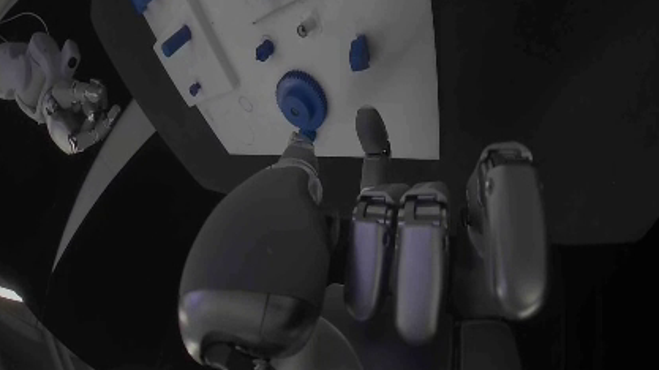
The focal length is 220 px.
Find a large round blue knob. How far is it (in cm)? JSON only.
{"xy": [301, 98], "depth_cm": 21.5}
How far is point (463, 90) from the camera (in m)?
0.17
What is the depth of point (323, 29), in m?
0.17
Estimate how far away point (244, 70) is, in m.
0.24
